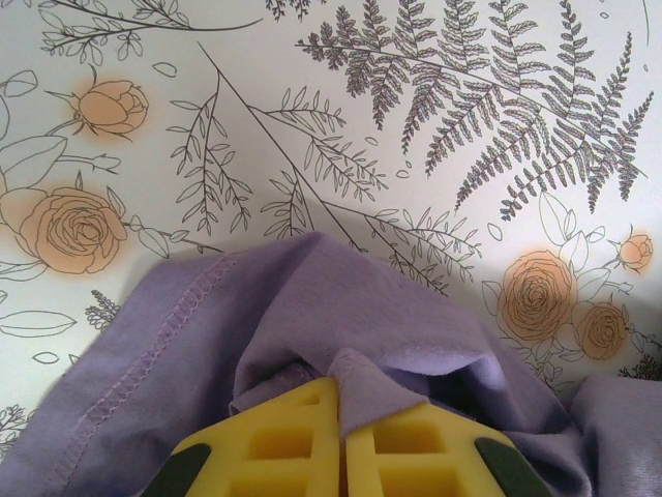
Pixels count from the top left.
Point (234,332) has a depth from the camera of 13.5 centimeters.
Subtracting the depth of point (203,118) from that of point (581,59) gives 3.7 centimeters.
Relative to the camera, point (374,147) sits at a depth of 14.6 centimeters.
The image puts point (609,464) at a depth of 12.2 centimeters.
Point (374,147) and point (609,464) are 12.6 centimeters apart.
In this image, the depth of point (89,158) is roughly 12.2 centimeters.
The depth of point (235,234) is 13.6 centimeters.
